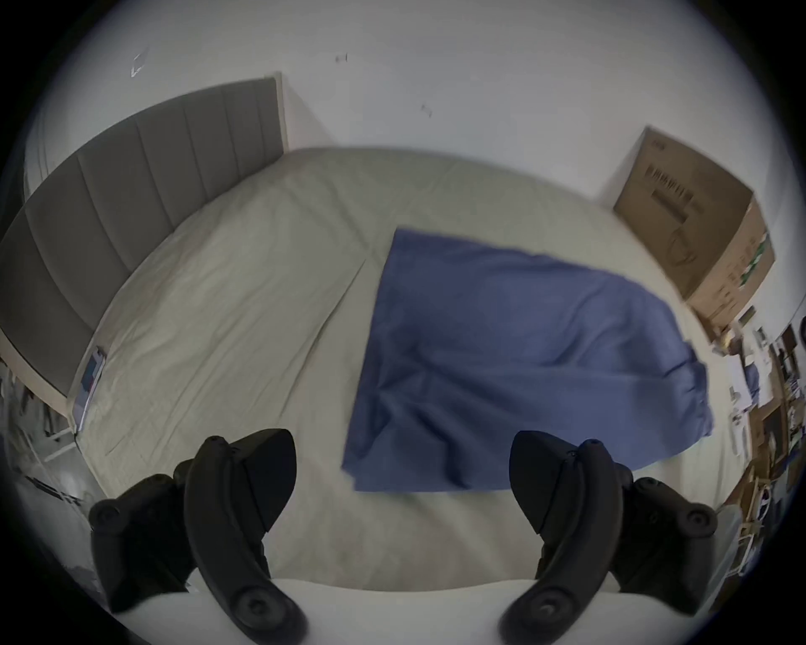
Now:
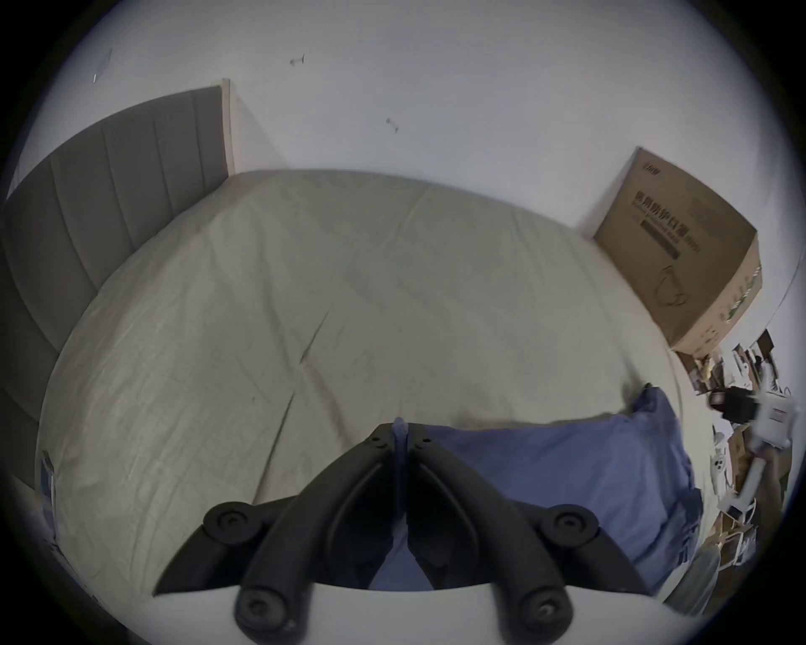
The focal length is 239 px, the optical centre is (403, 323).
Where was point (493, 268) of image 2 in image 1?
[512, 212]
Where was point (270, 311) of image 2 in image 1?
[346, 225]
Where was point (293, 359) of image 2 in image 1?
[366, 248]
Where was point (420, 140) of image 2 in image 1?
[451, 121]
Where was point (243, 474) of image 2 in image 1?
[325, 310]
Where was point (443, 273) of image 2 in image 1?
[472, 211]
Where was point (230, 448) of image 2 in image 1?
[316, 295]
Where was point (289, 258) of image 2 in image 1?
[355, 199]
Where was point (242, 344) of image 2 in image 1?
[327, 241]
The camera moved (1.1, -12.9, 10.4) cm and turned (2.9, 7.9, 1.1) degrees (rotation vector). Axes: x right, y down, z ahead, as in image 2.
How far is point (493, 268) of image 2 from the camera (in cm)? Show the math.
Match in image 1: (512, 212)
Lens distortion: too large to triangulate
Depth by eye ≈ 40.5 cm
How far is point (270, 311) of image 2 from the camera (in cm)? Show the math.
Match in image 1: (346, 225)
Lens distortion: too large to triangulate
Depth by eye ≈ 26.0 cm
